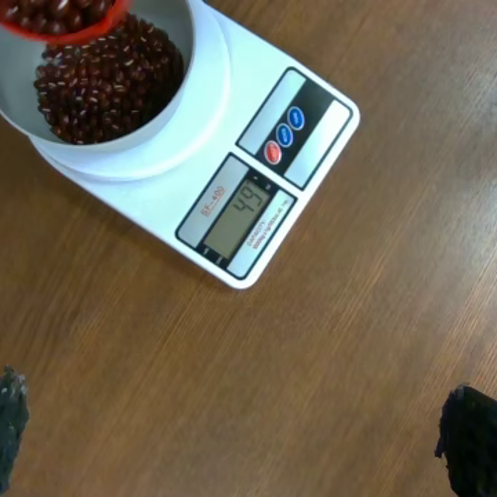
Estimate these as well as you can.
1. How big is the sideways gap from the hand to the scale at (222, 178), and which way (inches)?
Maybe 0.5 inches to the left.
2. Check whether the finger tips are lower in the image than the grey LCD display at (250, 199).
Yes.
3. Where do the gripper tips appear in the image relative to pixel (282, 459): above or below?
The gripper tips appear above pixel (282, 459) in the image.
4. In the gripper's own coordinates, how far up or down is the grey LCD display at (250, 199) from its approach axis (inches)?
Move the gripper 1.2 inches down.
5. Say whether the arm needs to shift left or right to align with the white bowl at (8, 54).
For the white bowl at (8, 54), it's left.
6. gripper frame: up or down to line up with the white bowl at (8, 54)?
Move the gripper up.
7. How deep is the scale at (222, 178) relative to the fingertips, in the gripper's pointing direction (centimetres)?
About 21.9 centimetres along the axis.
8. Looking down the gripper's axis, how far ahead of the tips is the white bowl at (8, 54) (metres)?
It's 0.214 metres.
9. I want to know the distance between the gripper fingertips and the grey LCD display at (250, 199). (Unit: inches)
About 8.5 inches.
